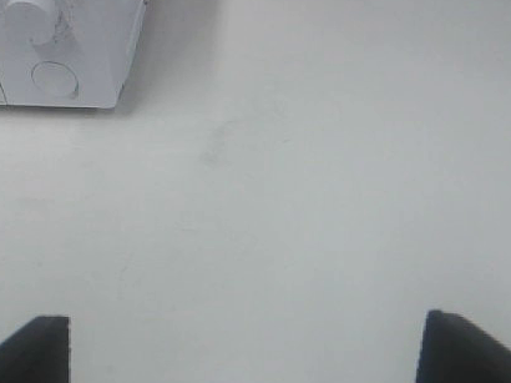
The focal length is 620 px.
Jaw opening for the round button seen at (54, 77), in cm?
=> 3.5 centimetres
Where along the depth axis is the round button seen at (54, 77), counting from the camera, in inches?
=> 19.8 inches
